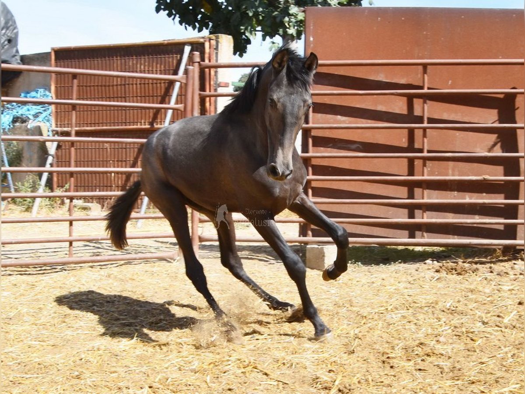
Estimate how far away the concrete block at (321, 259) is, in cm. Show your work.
Endpoints: (305, 255), (336, 255)
Real size ≈ 33.6 cm
Size in the image = 336 − 305 = 31 px
Focal length ≈ 530 px
Distance = focal length × real size ÷ size in the image = 530 × 33.6 ÷ 31 = 574.5 cm
